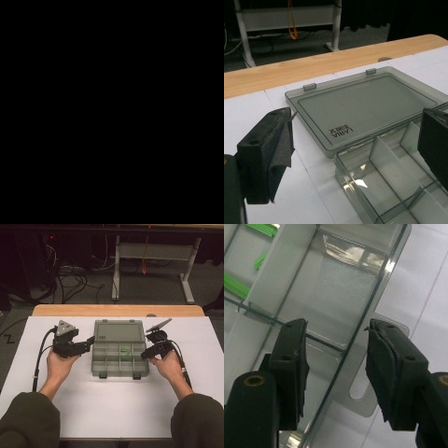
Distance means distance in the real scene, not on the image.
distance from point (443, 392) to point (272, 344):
102 millimetres
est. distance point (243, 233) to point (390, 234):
89 millimetres
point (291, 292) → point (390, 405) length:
94 millimetres
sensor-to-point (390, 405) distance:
78 millimetres
